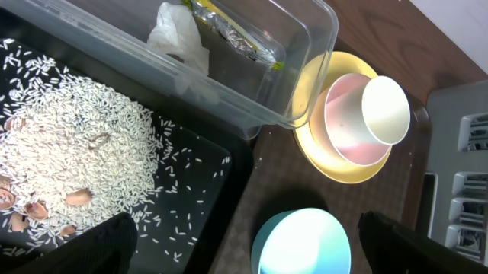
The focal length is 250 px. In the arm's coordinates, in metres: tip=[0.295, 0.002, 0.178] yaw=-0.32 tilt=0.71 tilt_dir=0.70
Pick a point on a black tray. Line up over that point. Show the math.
Black tray: at (214, 143)
Where the gripper would land: (172, 189)
Gap right in the image: about 0.044 m
Gap up in the image: about 0.051 m
Image right, in the arm's axes = (cos(yaw), sin(yaw)) = (cos(-0.32), sin(-0.32)) = (0.949, -0.315)
Image up, in the arm's axes = (-sin(yaw), cos(yaw)) = (0.315, 0.949)
Move = gap right * image right + gap up * image up = 0.044 * (0.949, -0.315) + 0.051 * (0.315, 0.949) = (0.058, 0.035) m
Goal = tip + move = (0.295, 0.002) + (0.058, 0.035) = (0.353, 0.037) m
Length of the move = sqrt(0.058^2 + 0.035^2) = 0.068 m
Lined up before moving (within 0.02 m)? 0.068 >= 0.02, so no
